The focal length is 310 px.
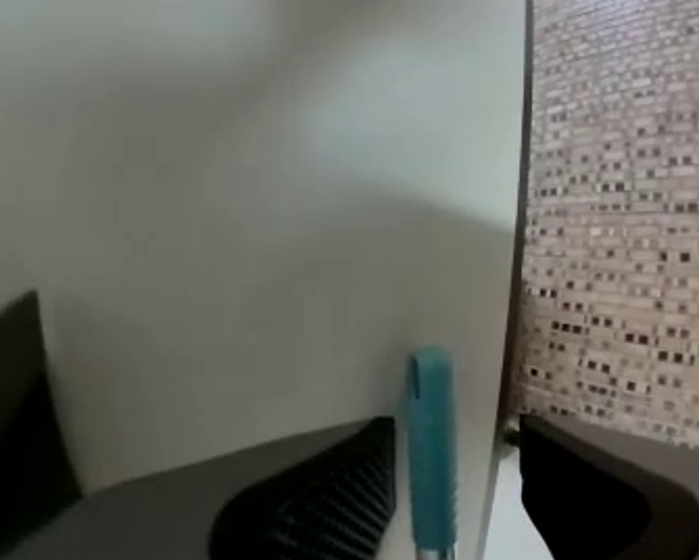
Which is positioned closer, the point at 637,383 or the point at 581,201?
the point at 637,383

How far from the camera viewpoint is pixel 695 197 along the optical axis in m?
0.83

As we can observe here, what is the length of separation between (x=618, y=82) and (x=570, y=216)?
846 millimetres

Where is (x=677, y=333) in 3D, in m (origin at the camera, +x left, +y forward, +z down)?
(-1.431, 0.906, 0.278)

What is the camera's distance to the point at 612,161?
118.3cm

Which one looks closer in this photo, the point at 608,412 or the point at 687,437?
the point at 687,437

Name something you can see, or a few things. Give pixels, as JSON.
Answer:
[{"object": "teal grip", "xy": [430, 444]}, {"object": "white wall", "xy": [207, 105]}]

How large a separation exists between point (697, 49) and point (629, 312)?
1490 millimetres

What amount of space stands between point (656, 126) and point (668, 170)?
0.841 ft

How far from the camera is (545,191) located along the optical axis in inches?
60.52

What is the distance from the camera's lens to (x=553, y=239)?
149.2 centimetres

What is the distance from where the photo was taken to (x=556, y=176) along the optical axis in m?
1.48

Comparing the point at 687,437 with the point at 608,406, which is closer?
the point at 687,437

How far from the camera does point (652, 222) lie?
1.02m

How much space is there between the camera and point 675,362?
906 millimetres

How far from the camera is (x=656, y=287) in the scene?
1002 millimetres

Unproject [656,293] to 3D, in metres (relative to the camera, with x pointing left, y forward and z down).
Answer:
(-1.389, 1.001, 0.087)

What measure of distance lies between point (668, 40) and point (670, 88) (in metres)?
0.33
